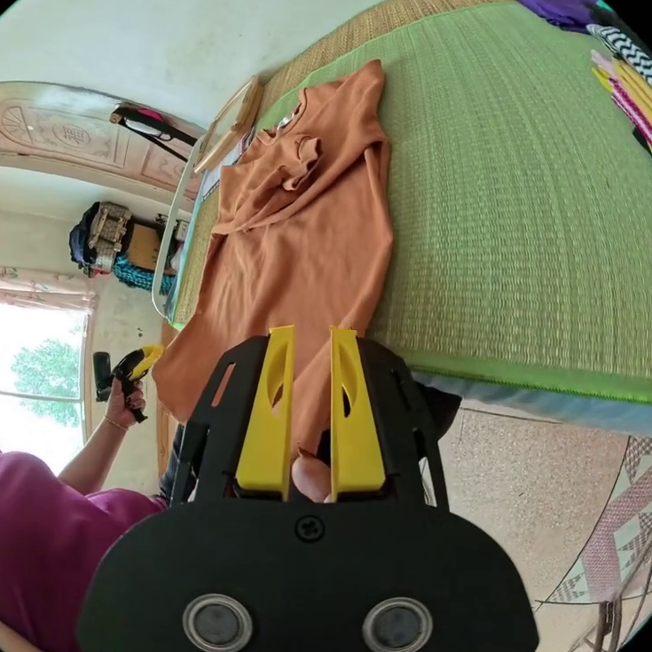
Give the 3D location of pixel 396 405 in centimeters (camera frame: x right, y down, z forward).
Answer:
(2.4, 2.7, 8.0)

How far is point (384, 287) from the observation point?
26.4 centimetres

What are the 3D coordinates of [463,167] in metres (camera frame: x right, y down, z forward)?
(0.151, -0.172, 0.218)

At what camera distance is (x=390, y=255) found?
0.870ft

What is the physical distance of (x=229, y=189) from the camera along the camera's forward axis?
1.867 feet

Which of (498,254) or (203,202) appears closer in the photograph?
(498,254)

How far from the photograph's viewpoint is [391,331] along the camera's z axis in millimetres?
249

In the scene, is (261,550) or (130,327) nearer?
(261,550)

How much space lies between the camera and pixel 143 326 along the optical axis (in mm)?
2409

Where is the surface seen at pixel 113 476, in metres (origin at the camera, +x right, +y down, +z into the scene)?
(-2.525, 1.795, 1.968)

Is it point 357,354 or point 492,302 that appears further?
point 492,302

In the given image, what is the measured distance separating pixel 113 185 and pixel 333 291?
7.035 ft

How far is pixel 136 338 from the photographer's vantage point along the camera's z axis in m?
2.350

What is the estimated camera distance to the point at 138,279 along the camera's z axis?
2.017 m

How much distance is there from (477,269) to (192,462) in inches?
9.53

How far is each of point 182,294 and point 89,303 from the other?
7.481ft

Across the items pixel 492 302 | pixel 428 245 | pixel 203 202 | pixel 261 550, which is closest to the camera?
pixel 261 550

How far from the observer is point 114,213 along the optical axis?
1.493 meters

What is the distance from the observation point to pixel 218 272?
0.572 meters

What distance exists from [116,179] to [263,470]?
2.303 m

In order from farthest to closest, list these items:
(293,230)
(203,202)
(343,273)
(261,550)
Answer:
(203,202) > (293,230) > (343,273) > (261,550)

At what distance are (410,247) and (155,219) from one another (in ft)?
8.166

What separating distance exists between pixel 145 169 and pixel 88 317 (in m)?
1.751
